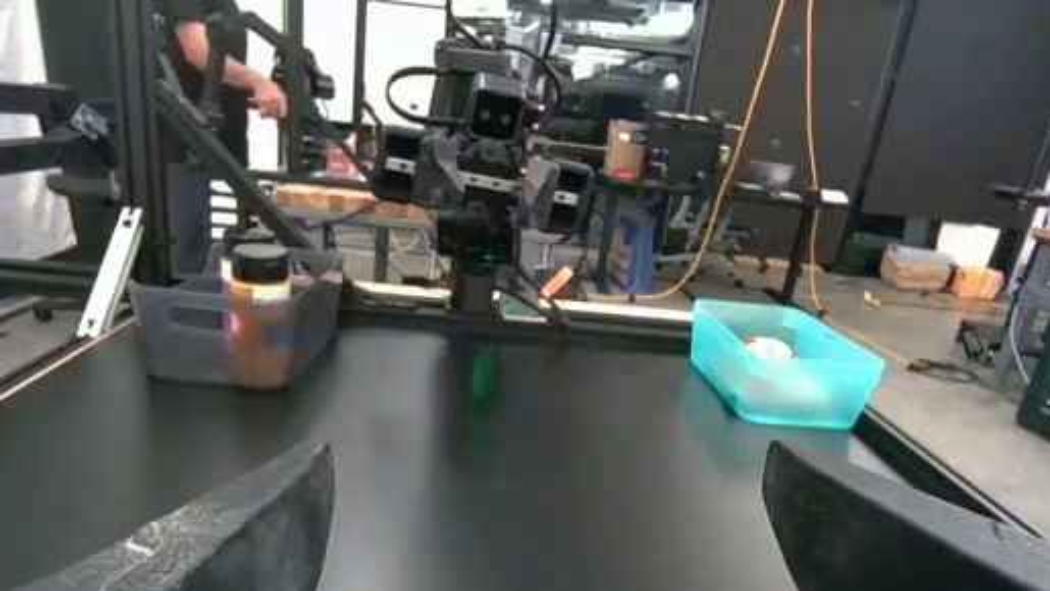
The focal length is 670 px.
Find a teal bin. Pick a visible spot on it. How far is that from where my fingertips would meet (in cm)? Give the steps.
Where the fingertips would meet: pixel (567, 473), depth ≈ 10.9 cm
Teal bin: pixel (806, 390), depth ≈ 58.0 cm
Forward = object depth - fingertip depth = 58.0 - 10.9 = 47.1 cm
Right of the fingertips ≈ 25.5 cm
Down from the fingertips ≈ 0.8 cm
Total distance = sqrt(forward^2 + right^2 + down^2) = sqrt(47.1^2 + 25.5^2 + 0.8^2) = 53.6 cm
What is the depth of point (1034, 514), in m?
2.15
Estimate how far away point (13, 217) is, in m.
2.98
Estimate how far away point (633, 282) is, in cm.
380.7
